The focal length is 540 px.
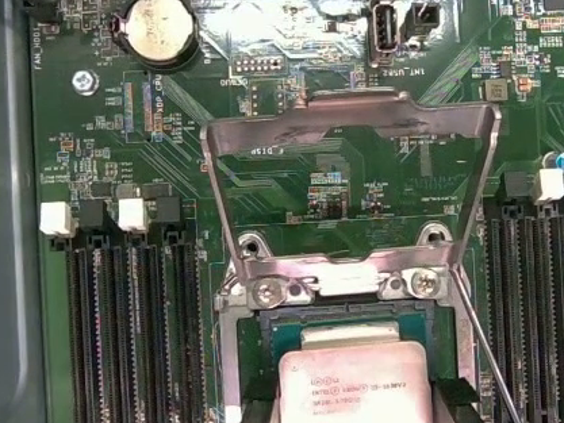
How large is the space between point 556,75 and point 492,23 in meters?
0.026

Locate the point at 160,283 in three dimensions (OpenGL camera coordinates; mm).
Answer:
(-36, -21, -163)

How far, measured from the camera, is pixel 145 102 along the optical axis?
16.4cm

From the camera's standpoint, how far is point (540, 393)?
0.158 meters

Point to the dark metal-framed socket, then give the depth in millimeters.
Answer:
[250, 292], 160 millimeters

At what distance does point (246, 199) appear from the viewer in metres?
0.164

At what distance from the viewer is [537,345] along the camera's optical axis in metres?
0.158

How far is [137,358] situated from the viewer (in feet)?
0.539

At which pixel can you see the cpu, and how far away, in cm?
(356,416), 15.4 cm

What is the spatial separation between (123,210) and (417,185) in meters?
0.085

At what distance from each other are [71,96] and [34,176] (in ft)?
0.087

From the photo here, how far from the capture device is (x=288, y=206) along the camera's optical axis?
0.163 meters

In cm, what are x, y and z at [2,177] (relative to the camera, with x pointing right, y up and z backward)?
(-7.8, 1.0, -15.5)

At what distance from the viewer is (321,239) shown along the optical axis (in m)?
0.163

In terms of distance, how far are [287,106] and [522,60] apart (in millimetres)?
75

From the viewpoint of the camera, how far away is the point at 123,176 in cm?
16.5
